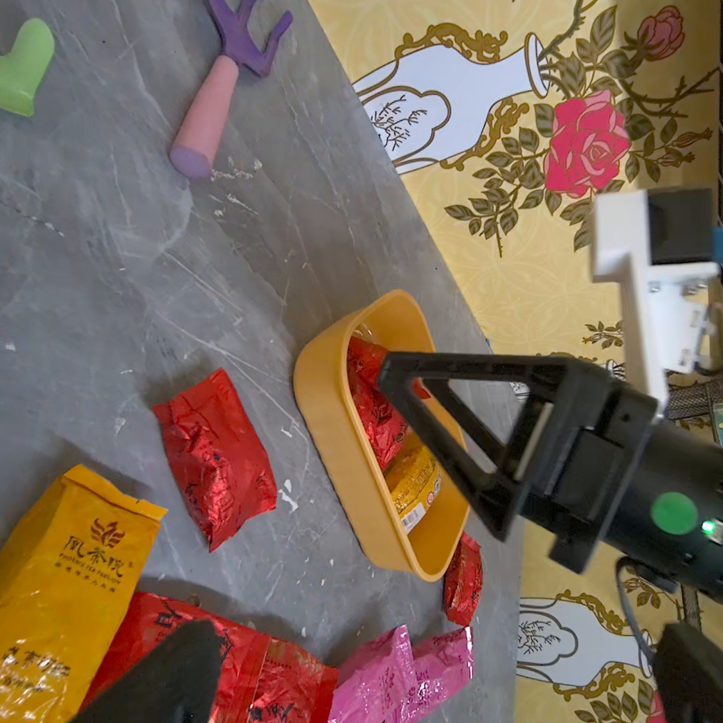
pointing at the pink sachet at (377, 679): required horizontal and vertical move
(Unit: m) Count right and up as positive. [-0.041, -0.276]
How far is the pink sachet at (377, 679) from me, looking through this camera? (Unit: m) 0.371
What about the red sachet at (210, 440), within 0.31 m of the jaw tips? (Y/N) Y.
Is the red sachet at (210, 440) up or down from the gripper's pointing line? down
